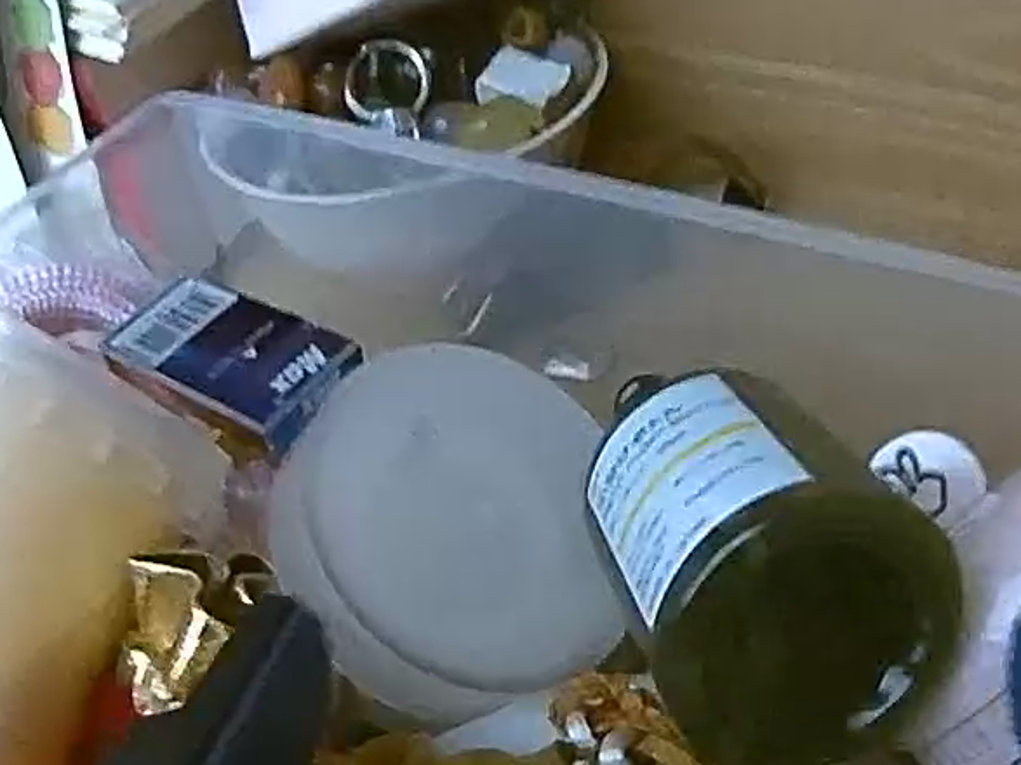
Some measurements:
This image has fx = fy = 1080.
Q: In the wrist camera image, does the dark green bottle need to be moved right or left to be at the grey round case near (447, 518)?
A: Left
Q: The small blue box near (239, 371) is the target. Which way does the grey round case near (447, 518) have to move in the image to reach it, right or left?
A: Left
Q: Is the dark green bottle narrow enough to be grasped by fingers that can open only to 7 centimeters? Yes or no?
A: Yes
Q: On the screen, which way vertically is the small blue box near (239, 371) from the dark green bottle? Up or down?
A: Up
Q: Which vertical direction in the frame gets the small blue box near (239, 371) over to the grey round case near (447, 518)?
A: Down
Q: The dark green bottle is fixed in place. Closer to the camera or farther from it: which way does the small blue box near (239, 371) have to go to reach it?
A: Closer
